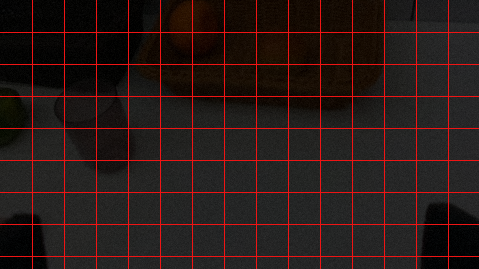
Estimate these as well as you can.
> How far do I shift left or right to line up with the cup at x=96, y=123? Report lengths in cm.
left 12.8
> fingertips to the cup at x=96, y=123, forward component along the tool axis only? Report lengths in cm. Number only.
37.3
